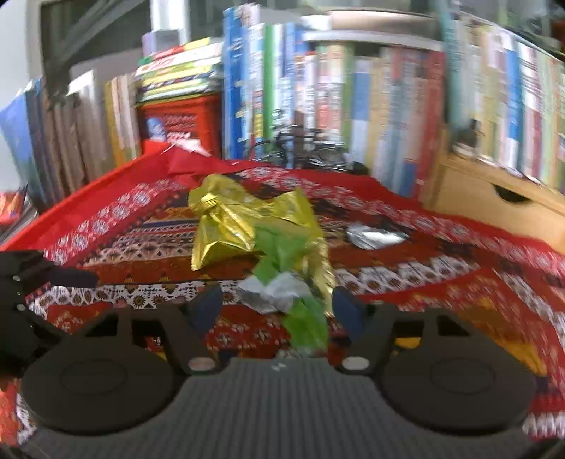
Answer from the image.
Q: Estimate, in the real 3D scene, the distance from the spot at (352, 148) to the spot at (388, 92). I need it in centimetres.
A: Roughly 11.2 cm.
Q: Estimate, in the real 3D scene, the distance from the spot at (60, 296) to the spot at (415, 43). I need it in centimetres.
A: Roughly 54.2 cm.
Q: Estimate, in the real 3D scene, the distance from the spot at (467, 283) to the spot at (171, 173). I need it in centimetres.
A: Roughly 45.2 cm.
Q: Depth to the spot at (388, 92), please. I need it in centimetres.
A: 32.6 cm or so.
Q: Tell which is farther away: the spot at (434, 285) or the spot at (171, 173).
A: the spot at (171, 173)
